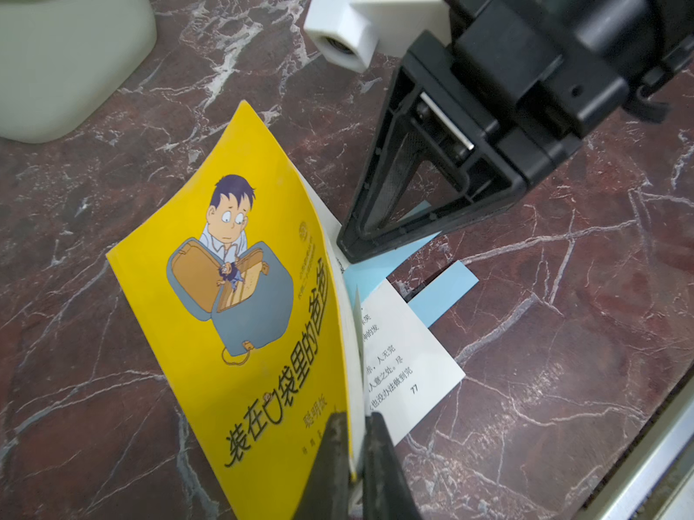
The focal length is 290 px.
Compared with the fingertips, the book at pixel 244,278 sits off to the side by 71mm left.
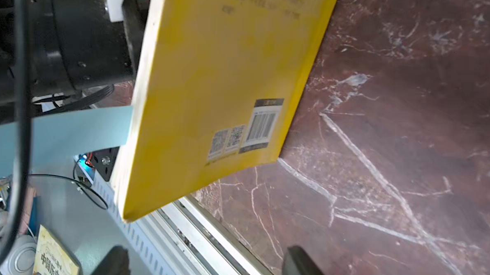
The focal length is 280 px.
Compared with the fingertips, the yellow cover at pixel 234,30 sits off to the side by 14mm right.
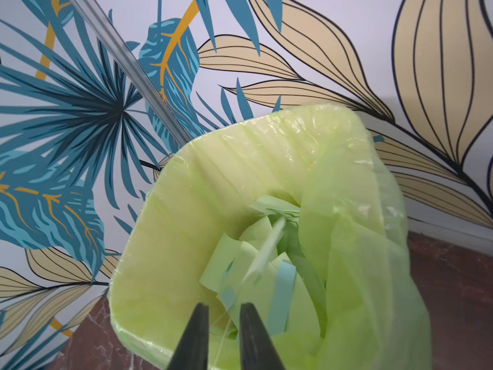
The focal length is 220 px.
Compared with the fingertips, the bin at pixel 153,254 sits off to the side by 73mm left.
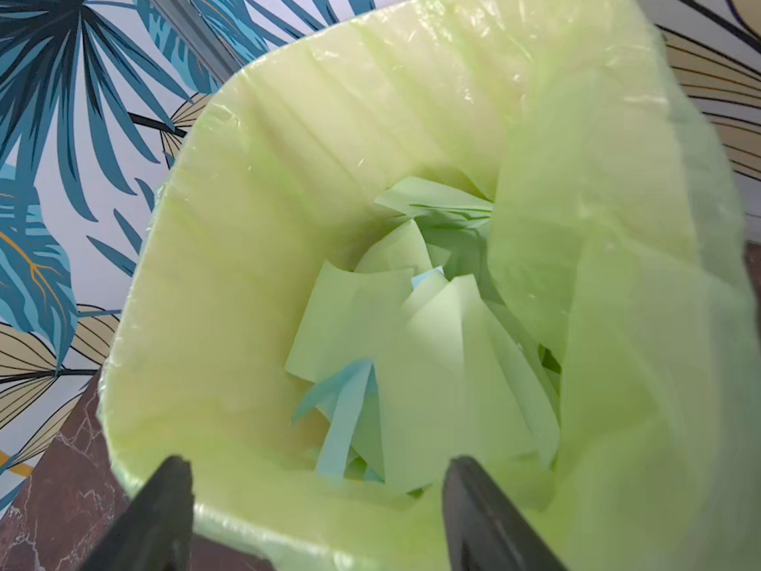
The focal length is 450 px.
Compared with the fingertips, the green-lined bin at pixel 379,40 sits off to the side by 30mm right.
